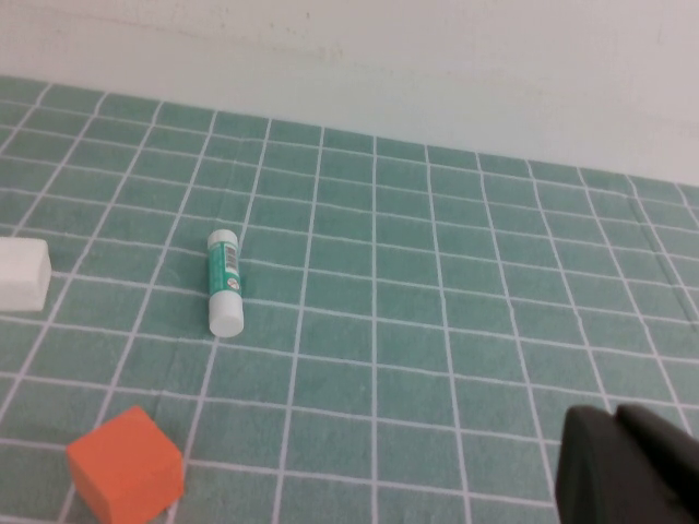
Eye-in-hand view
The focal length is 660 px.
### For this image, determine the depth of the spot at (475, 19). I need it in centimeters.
Close to 56.9 cm.

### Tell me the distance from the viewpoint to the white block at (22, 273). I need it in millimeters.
About 386 mm from the camera.

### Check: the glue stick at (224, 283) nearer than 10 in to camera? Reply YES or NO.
NO

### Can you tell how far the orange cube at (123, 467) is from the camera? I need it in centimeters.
Roughly 29.3 cm.

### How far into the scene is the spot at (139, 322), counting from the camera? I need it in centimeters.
The camera is 40.8 cm from the spot at (139, 322).

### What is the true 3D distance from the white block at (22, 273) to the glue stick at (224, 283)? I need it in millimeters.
Best guess: 116 mm.

